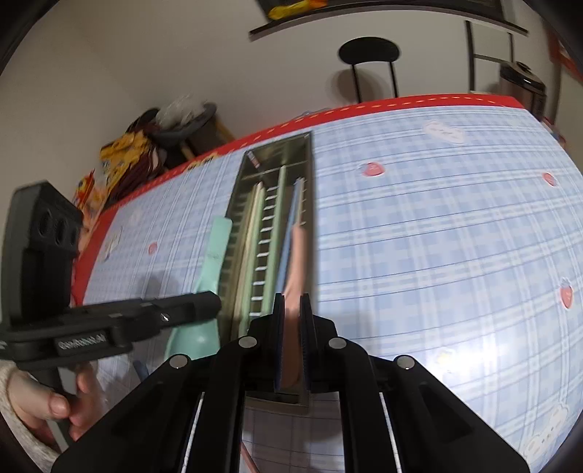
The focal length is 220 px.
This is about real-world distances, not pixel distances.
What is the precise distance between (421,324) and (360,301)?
0.056 metres

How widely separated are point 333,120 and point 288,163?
11.9 centimetres

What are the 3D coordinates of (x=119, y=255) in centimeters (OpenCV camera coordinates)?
(-36.9, 2.9, 38.2)

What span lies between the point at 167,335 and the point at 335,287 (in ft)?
0.683

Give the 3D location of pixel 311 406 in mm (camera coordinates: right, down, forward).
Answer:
(17, 130, 142)

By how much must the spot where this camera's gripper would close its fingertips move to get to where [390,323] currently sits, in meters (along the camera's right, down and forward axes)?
(0.077, 0.028, 0.027)

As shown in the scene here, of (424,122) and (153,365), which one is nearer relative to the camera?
(153,365)

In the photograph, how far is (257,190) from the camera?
11.34 inches

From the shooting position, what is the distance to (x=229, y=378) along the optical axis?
0.060 m

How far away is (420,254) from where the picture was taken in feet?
0.567

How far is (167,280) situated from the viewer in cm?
27.7

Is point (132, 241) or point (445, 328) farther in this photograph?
point (132, 241)

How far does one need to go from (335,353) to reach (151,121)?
3.857 ft

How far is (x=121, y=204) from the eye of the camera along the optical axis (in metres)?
0.541

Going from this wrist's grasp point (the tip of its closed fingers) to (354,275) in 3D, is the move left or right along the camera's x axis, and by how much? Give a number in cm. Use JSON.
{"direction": "right", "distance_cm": 5.5}

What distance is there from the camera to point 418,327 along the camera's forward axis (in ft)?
0.475

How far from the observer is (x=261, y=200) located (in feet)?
0.911

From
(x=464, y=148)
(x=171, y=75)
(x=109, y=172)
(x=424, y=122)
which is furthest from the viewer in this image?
(x=171, y=75)

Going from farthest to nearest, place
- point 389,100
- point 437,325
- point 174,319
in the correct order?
1. point 389,100
2. point 437,325
3. point 174,319

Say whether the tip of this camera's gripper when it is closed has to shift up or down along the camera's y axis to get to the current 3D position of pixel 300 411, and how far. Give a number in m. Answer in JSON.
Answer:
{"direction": "down", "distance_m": 0.070}

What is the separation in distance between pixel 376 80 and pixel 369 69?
2.83 inches

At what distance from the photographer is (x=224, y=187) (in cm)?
33.4

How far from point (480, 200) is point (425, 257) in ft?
0.326

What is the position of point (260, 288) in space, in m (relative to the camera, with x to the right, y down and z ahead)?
(-0.029, 0.045, 0.216)

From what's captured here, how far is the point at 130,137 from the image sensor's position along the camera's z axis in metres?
0.738

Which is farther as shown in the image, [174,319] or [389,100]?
[389,100]

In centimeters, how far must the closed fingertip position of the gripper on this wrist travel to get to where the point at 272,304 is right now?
7.6
